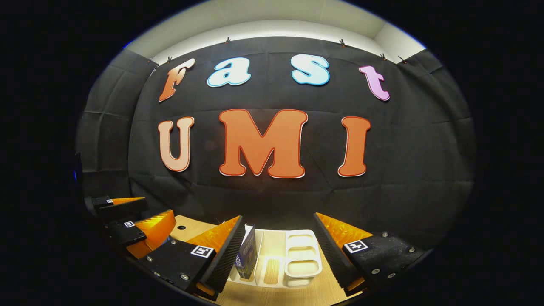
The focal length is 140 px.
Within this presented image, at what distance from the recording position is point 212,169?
562mm

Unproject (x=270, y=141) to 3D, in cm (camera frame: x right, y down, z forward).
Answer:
(-0.8, -6.4, 51.7)

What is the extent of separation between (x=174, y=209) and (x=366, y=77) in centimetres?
144.5

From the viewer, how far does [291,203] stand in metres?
0.567

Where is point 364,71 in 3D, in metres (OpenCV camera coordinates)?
(0.508, -0.539, 0.482)

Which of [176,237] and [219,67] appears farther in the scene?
[219,67]

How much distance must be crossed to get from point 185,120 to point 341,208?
34.86 inches

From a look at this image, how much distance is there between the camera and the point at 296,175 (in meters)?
0.530

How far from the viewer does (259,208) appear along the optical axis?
0.590 metres

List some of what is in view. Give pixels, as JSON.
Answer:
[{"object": "pale wall", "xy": [272, 29]}]

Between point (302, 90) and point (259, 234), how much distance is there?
662mm

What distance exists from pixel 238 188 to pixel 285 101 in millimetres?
466

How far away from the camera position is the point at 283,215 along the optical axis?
0.590 metres

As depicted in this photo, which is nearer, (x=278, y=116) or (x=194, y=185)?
(x=278, y=116)

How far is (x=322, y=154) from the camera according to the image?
0.520 meters

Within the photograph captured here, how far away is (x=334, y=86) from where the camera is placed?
50.0cm

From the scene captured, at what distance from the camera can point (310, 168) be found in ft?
1.735
